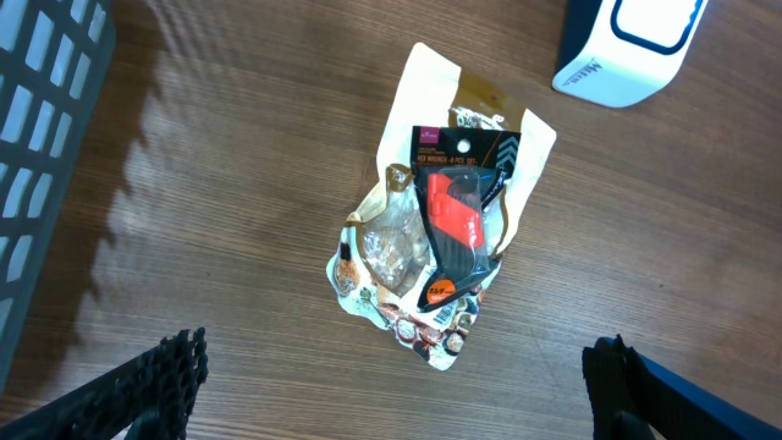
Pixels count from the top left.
Do we move right or left to line up with the scanner?

right

Sideways adjustment for the crinkled snack bag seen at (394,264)?

0.2cm to the right

if the hand moves 10cm straight ahead, does it still fall short of the crinkled snack bag

yes

How far does the hand need to go straight ahead to be even with the scanner?

26.7cm

